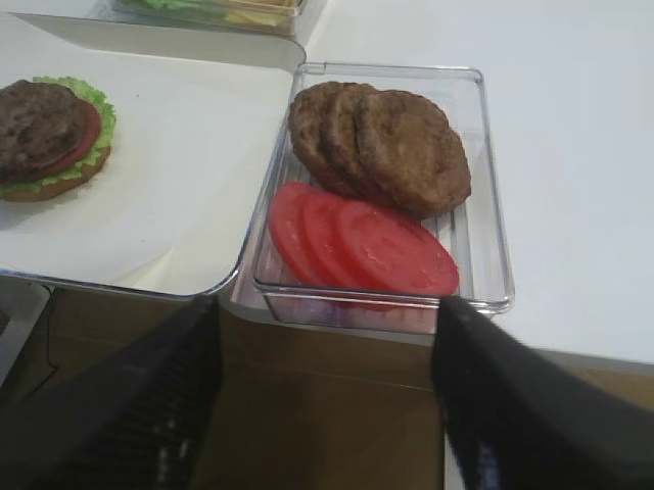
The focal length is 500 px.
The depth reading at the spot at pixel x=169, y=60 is forty-four centimetres.
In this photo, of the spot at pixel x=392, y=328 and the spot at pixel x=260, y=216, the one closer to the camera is the spot at pixel x=392, y=328.
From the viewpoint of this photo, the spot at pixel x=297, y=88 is forty-one centimetres away.
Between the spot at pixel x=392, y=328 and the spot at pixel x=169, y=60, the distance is thirty-one centimetres.
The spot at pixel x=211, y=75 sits forty-three centimetres from the camera.
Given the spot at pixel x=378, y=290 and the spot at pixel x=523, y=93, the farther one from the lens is the spot at pixel x=523, y=93.
